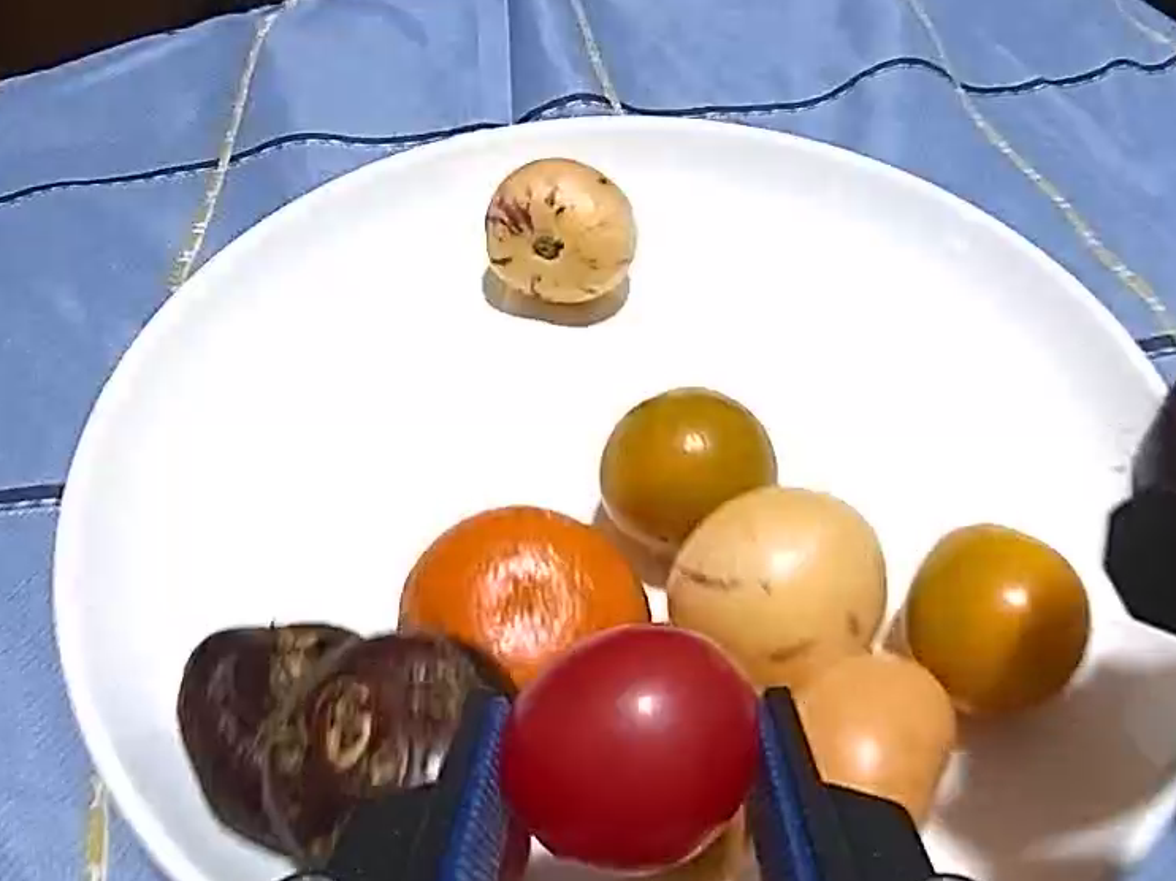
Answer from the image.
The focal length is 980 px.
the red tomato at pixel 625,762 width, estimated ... 3.0 cm
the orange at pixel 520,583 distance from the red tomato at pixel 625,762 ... 6.4 cm
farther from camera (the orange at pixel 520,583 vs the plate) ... the plate
